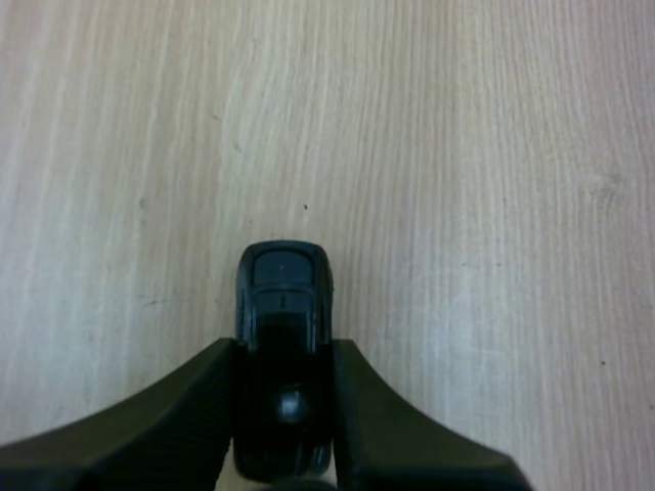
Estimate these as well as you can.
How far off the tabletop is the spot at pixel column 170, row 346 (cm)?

0.0 centimeters

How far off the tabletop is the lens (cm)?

12.9 centimeters

